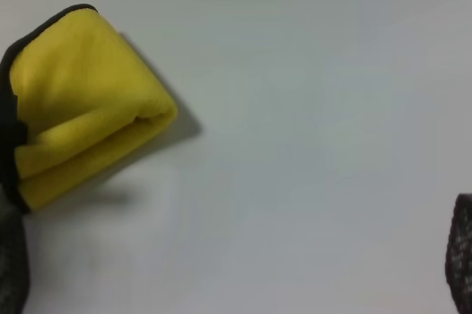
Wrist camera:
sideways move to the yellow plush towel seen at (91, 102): Left by 4 inches
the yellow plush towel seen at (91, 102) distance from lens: 17 inches
